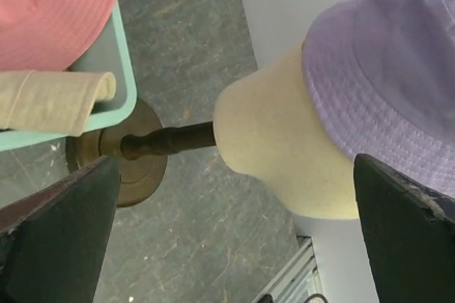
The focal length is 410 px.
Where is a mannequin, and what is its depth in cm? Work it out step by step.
Position in the image: (272, 139)
Edges: (251, 75), (311, 217)
Span in the image = sqrt((311 - 251)**2 + (217 - 75)**2) = 154 px
True span ~ 14.6 cm
Distance = focal length * true span / span in the image = 410 * 14.6 / 154 = 38.9 cm
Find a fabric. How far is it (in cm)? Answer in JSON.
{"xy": [435, 72], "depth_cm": 25.3}
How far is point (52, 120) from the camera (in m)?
0.294
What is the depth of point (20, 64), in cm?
38.7
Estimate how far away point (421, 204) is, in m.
0.094
